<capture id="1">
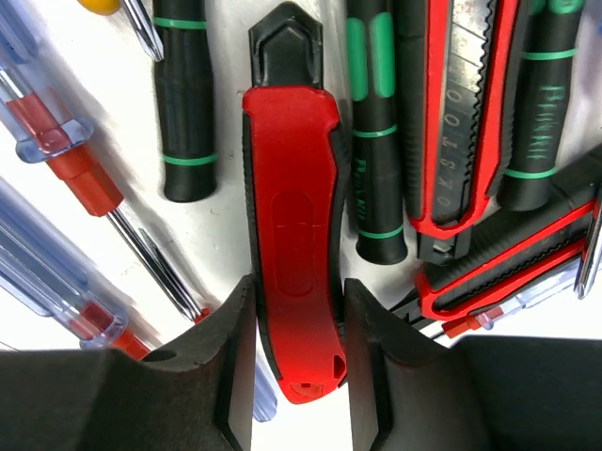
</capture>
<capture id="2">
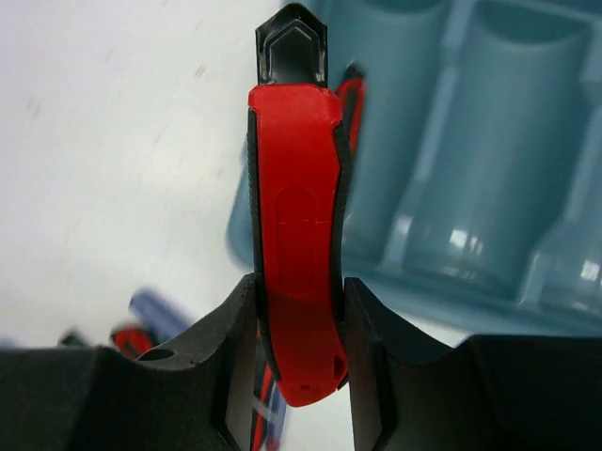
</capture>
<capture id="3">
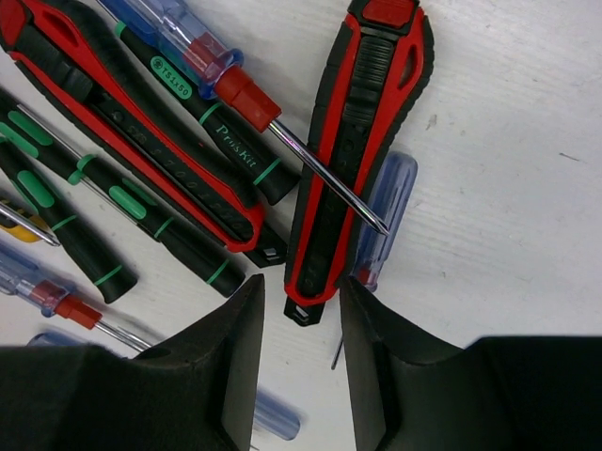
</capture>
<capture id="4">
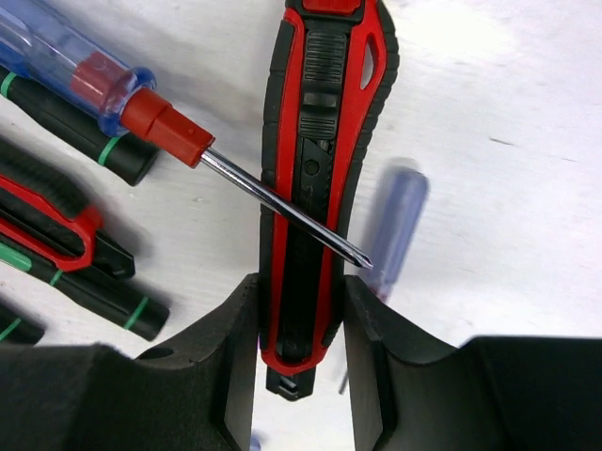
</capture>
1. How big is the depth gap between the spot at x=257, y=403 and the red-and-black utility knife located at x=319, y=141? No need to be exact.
9 centimeters.
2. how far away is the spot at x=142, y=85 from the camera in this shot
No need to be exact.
12 centimeters.
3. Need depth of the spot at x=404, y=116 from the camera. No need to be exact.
14 centimeters.
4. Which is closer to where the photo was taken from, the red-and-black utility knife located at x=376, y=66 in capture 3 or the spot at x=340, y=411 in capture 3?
The red-and-black utility knife located at x=376, y=66 in capture 3.
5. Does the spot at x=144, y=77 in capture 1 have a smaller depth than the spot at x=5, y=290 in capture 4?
Yes.
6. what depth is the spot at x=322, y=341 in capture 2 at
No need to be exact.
14 centimeters.
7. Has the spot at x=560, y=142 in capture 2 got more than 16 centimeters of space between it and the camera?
Yes.
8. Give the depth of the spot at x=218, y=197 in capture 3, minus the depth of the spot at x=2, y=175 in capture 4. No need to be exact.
4 centimeters.
